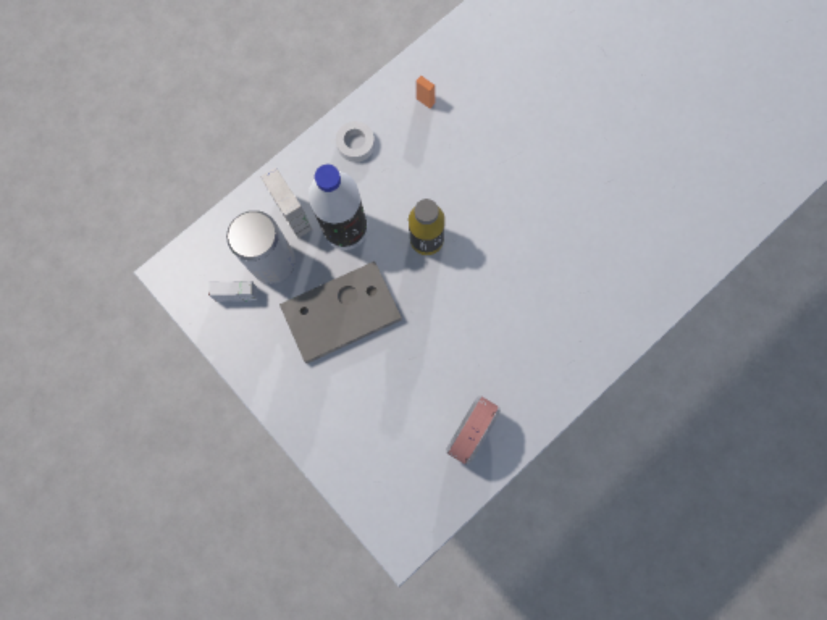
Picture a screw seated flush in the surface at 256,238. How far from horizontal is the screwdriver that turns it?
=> 90°
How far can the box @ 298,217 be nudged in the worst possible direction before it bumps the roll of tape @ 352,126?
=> 0.09 m
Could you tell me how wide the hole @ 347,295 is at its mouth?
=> 0.03 m
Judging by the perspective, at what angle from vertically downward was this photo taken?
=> 13°
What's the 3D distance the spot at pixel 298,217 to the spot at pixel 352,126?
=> 0.17 m
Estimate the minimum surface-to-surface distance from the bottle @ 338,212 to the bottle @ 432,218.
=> 0.06 m
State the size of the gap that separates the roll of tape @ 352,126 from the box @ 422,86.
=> 0.09 m
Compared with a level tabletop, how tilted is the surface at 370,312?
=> 0°
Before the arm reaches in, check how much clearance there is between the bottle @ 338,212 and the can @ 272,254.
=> 0.05 m
